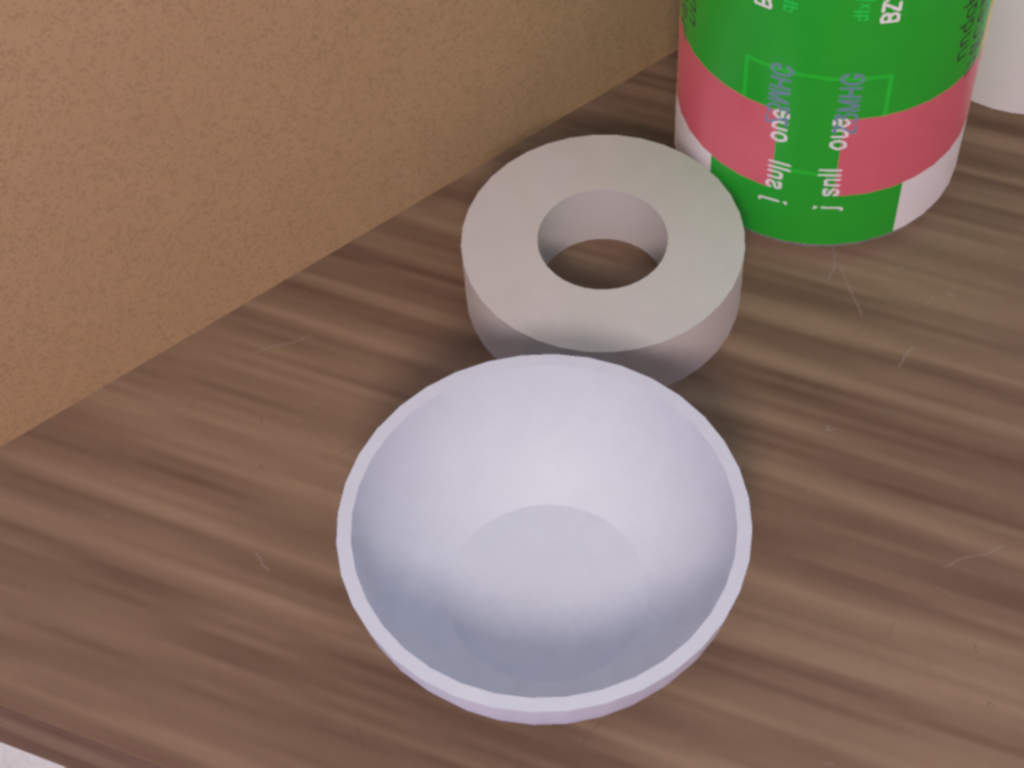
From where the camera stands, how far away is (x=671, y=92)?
0.487 m

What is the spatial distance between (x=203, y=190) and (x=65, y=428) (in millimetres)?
69

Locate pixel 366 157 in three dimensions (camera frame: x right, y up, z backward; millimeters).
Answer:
(-36, 57, -442)

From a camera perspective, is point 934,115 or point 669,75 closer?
point 934,115

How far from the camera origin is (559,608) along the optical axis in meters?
0.391

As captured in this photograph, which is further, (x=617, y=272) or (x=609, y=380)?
(x=617, y=272)

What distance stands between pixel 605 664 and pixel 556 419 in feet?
0.187

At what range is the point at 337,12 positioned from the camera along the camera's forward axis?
0.402 m

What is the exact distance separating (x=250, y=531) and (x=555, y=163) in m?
0.121

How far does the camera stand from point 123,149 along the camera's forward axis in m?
0.388

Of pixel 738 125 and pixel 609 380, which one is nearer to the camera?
pixel 609 380

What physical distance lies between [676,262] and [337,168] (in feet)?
0.285

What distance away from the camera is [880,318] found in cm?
43.9

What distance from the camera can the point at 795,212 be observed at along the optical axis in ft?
1.439

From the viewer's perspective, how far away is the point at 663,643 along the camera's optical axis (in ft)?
1.239

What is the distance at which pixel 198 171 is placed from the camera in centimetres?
40.8

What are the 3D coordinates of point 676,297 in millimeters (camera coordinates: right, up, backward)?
(39, 21, -421)
